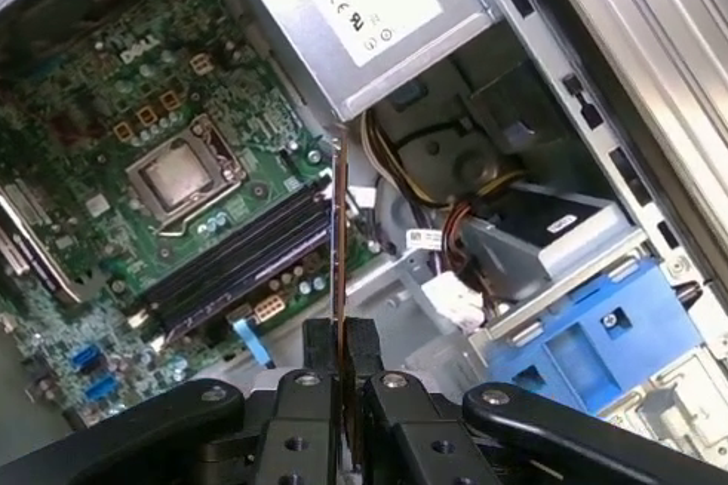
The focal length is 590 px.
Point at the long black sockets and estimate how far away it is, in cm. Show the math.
Position in the image: (236, 258)
Opposite edges: (222, 242), (252, 288)
Apparent size = sqrt((252 - 222)^2 + (288 - 242)^2) = 55 px
Real size: about 3.7 cm
Distance = focal length * real size / apparent size = 590 * 3.7 / 55 = 39.7 cm
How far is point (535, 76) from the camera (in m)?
0.244
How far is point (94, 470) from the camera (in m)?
0.085
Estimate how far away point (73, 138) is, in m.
0.388
